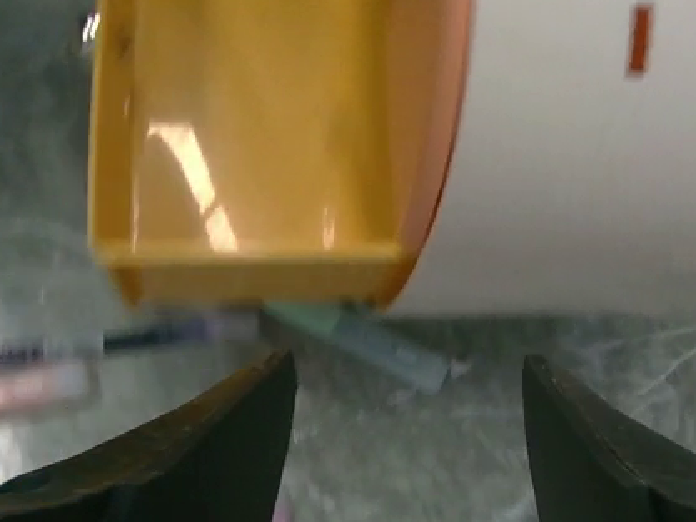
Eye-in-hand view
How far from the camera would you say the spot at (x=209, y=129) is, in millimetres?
Around 322mm.

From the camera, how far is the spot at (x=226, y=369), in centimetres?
It's about 38.7cm away.

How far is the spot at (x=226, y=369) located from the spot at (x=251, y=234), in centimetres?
11.1cm

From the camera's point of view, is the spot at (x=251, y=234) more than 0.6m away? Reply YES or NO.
NO

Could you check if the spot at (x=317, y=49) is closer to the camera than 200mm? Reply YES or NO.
NO

